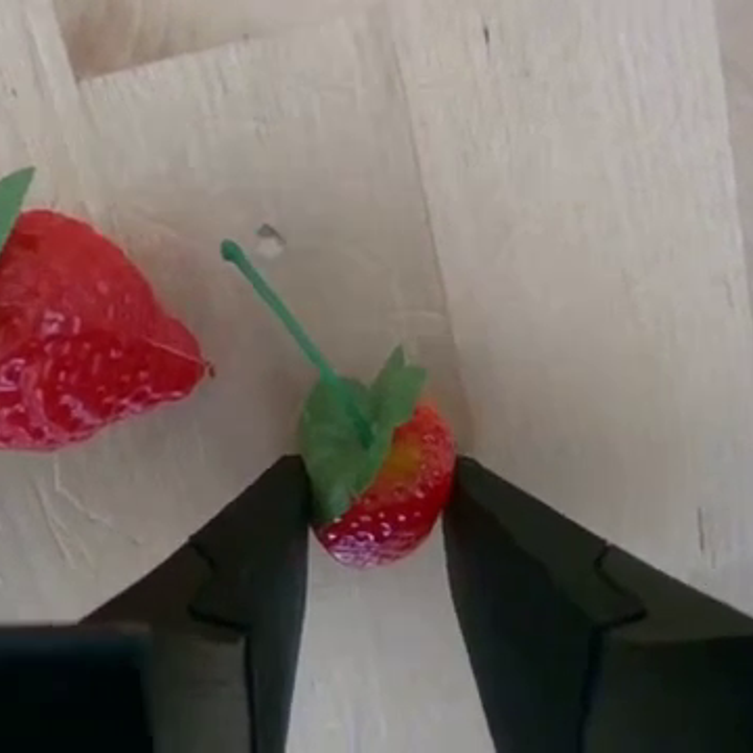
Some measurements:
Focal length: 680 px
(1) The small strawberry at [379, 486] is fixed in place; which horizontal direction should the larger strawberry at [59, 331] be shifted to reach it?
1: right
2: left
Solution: 1
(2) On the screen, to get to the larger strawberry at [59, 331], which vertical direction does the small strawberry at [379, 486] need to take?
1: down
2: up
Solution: 2
